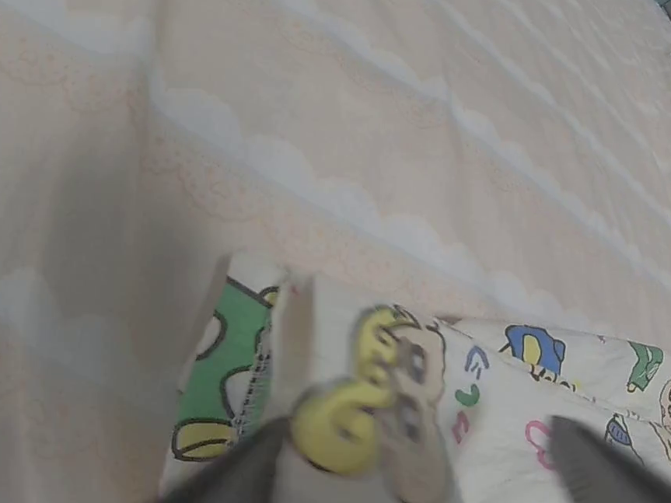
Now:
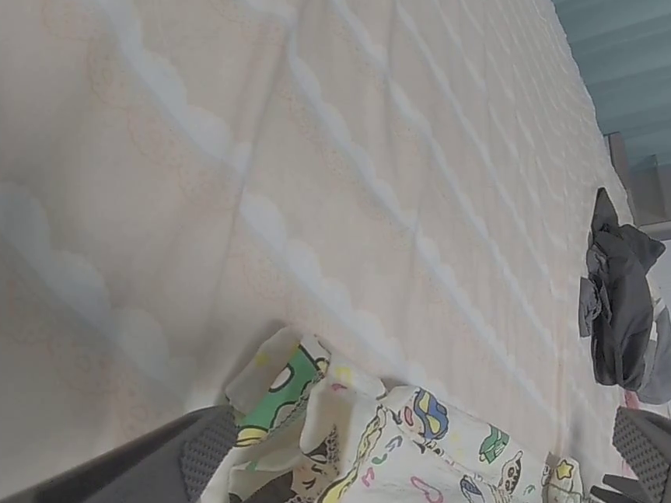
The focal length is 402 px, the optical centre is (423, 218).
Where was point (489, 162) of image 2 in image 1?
[530, 25]
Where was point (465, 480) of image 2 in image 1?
[615, 421]
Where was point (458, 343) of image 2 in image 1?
[558, 239]
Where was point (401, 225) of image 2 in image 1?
[427, 99]
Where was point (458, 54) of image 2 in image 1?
out of view
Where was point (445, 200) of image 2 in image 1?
[483, 66]
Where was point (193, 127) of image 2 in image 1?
[79, 34]
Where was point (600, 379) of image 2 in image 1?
out of view
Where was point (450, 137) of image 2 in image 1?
[467, 0]
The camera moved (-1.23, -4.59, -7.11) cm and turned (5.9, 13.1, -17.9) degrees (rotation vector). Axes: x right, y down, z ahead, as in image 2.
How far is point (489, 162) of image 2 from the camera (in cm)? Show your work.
Same point in image 1: (530, 25)
Lens distortion: too large to triangulate
Depth by eye ≈ 41.1 cm
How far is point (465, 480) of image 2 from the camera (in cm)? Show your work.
Same point in image 1: (615, 421)
Lens distortion: too large to triangulate
Depth by eye ≈ 22.8 cm
